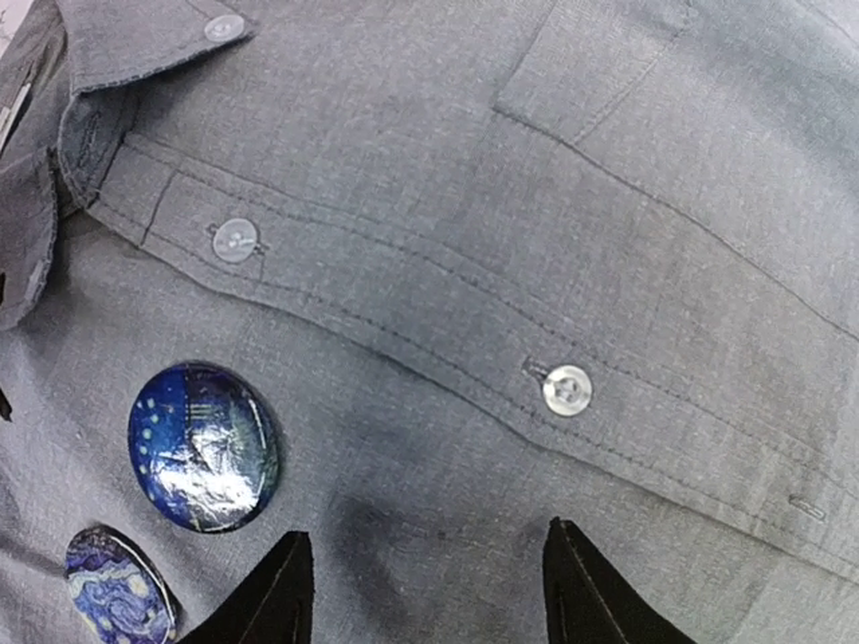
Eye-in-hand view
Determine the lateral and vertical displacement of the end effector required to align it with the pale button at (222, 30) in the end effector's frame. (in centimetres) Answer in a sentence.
In the plane perpendicular to the gripper's axis, the tool must move to align with the pale button at (222, 30) by 6.3 centimeters to the left and 11.8 centimeters up.
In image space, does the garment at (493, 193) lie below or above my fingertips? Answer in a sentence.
In the photo, the garment at (493, 193) is above the fingertips.
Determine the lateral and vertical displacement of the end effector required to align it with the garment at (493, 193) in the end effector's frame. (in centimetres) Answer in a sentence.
In the plane perpendicular to the gripper's axis, the tool must move to align with the garment by 1.7 centimeters to the right and 6.7 centimeters up.
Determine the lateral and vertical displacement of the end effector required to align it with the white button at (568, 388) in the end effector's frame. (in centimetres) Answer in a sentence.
In the plane perpendicular to the gripper's axis, the tool must move to align with the white button at (568, 388) by 3.3 centimeters to the right and 3.0 centimeters up.
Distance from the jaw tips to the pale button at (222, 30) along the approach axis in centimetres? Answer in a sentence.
The forward distance from the fingertips along the tool axis to the pale button at (222, 30) is 8.5 centimeters.
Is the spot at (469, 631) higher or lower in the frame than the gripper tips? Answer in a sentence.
In the frame, the spot at (469, 631) appears lower than the gripper tips.
